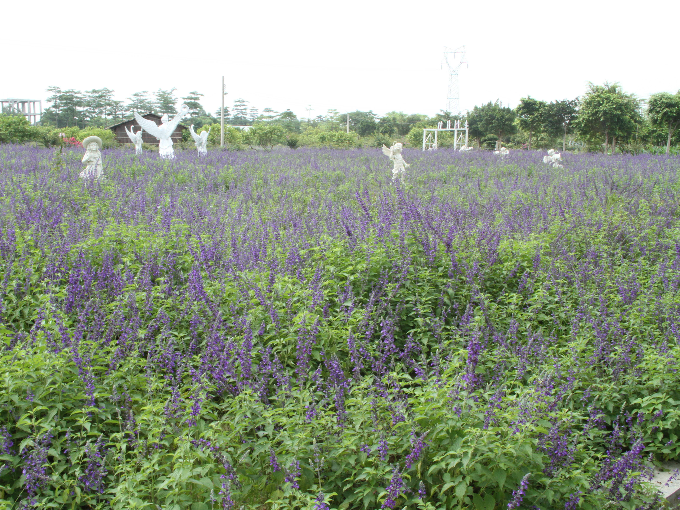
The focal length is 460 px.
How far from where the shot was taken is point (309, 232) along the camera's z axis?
5.70 meters

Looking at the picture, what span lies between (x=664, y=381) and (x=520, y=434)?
169cm

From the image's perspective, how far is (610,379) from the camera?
11.1 feet

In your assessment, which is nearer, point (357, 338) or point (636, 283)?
point (357, 338)

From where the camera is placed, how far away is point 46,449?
7.46 feet

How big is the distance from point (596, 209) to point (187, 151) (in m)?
17.3

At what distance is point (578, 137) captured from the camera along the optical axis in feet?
110

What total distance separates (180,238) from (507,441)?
13.7 ft

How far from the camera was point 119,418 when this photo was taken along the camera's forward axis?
2255 mm

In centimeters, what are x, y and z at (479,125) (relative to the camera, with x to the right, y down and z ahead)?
(1161, -1072, 3817)

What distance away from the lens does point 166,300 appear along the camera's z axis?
3.71 m

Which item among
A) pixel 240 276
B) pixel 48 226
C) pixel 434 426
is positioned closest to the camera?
pixel 434 426

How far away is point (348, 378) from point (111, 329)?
1.70m

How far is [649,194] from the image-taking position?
31.3 ft

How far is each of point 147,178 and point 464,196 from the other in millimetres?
6940

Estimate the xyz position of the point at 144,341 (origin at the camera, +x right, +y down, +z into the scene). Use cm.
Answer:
(-143, 63, 331)

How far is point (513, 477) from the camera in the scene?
2.24 meters

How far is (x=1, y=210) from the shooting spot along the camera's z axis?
580 cm

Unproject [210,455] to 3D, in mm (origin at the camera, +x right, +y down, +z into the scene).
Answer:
(-657, 1014, 2295)

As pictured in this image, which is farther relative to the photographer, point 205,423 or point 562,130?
point 562,130

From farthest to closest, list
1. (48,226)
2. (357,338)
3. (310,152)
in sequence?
(310,152) → (48,226) → (357,338)

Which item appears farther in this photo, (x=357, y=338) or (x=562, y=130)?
(x=562, y=130)

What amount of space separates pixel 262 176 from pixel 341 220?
6.83 meters
